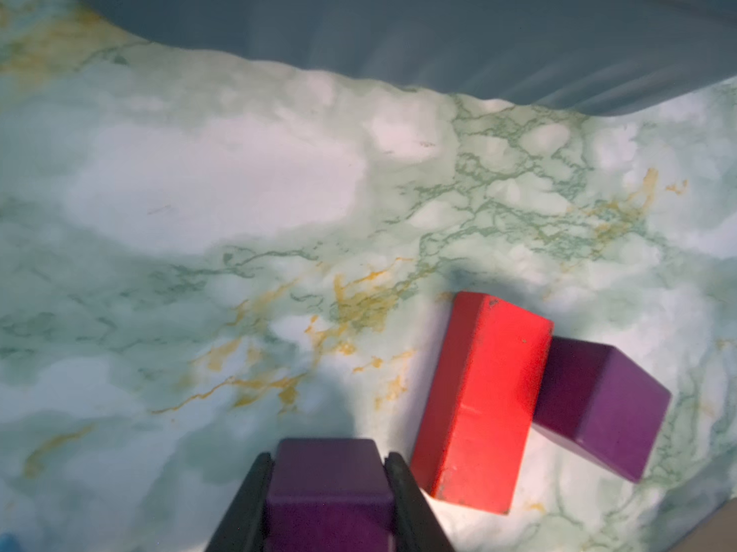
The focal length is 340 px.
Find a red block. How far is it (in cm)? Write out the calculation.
Pixel: (478, 416)
Endpoints: (431, 389), (532, 414)
Size in the image = √((532 − 431)² + (414 − 389)²) = 104 px
True size ≈ 3.3 cm
Depth = focal length × true size ÷ size in the image = 340 × 3.3 ÷ 104 = 10.8 cm
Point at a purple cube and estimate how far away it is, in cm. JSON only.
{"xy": [601, 402], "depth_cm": 10.0}
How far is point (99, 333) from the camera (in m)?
0.093
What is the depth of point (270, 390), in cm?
10.4
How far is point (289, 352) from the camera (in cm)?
10.5
